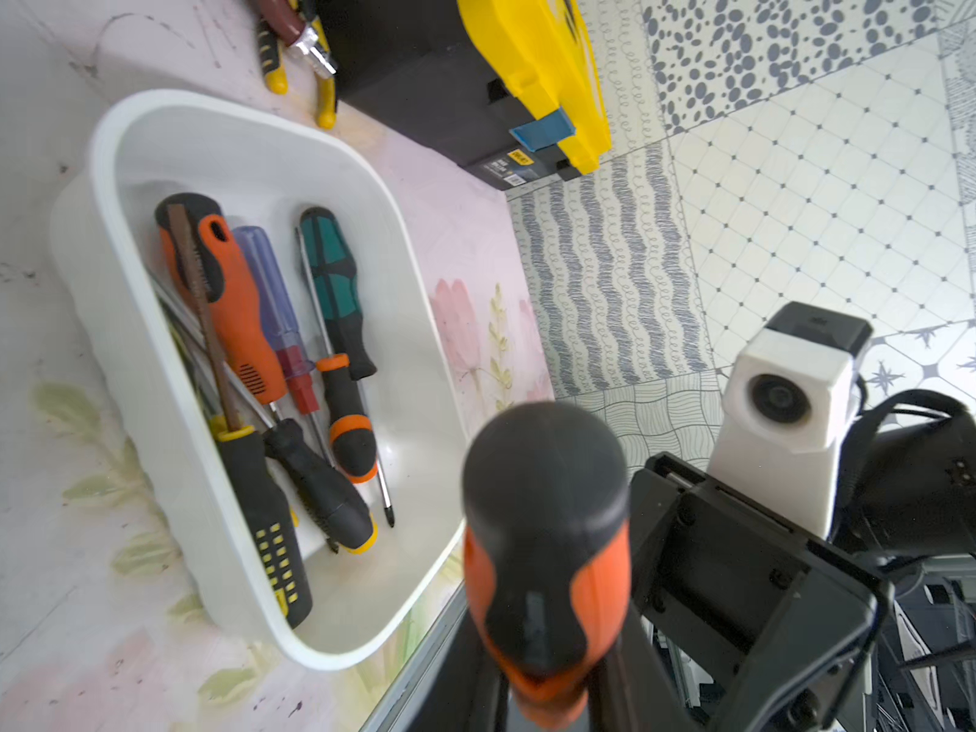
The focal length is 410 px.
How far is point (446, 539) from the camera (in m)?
0.270
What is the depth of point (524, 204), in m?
0.752
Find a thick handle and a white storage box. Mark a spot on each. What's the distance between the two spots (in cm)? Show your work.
Thick handle: at (263, 501), depth ≈ 19.4 cm
White storage box: at (173, 141), depth ≈ 18.3 cm
Offset in the image plane ≈ 15.8 cm
Depth offset = 19.4 - 18.3 = 1.1 cm
Straight-line distance = √(offset in the image plane² + depth offset²) = √(15.8² + 1.1²) = 15.8 cm
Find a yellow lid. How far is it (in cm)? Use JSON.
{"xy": [531, 39], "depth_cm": 31.7}
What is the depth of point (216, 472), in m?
0.150
